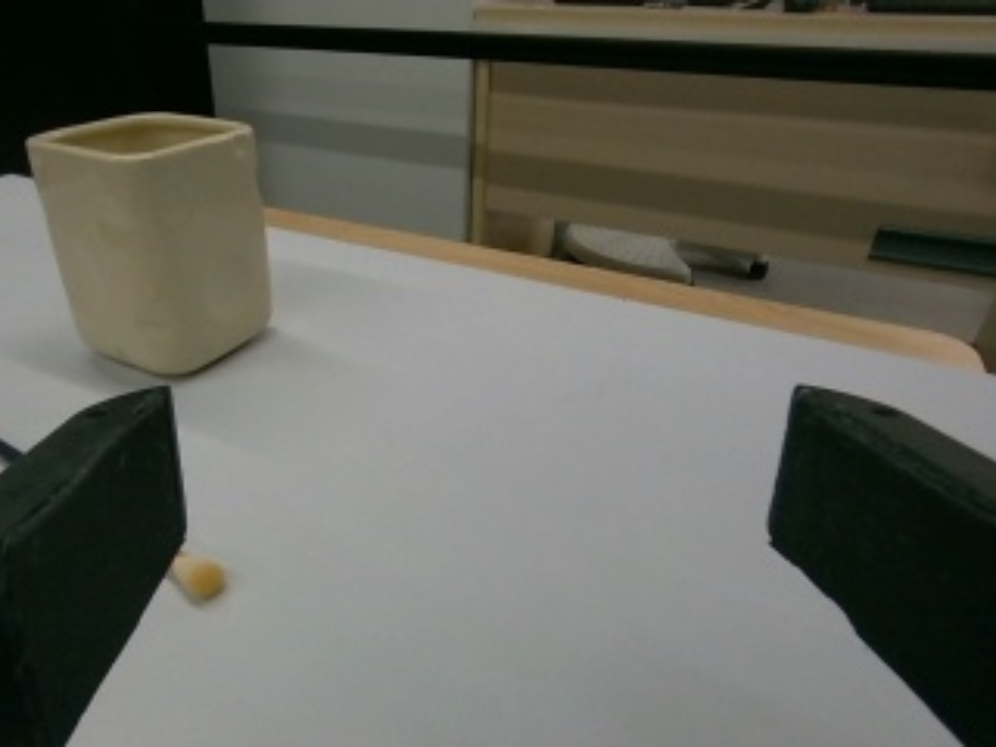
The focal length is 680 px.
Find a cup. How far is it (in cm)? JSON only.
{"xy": [147, 188], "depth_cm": 27.4}
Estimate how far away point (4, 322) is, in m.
0.382
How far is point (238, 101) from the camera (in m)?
1.742
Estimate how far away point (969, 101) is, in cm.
104.8
